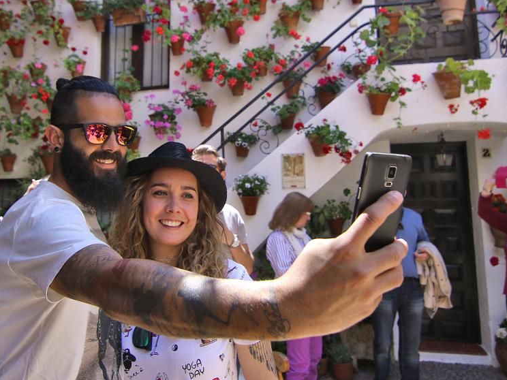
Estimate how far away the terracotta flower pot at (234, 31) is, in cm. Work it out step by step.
Endpoints: (234, 19), (234, 44)
True size ≈ 35.2 cm
Size in pixels = 44 - 19 = 25 px
Focal length ≈ 480 px
Distance = focal length · true size / size in pixels = 480 · 35.2 / 25 = 675.8 cm
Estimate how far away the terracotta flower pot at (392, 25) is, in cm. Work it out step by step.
Endpoints: (393, 11), (390, 36)
True size ≈ 30.5 cm
Size in pixels = √((393 - 390)² + (36 - 11)²) = 25 px
Distance = focal length · true size / size in pixels = 480 · 30.5 / 25 = 585.6 cm
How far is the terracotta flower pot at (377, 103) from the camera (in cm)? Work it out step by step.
Endpoints: (366, 97), (390, 97)
True size ≈ 26.9 cm
Size in pixels = 390 - 366 = 24 px
Distance = focal length · true size / size in pixels = 480 · 26.9 / 24 = 538.0 cm
